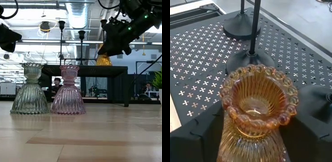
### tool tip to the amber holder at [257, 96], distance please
0.019 m

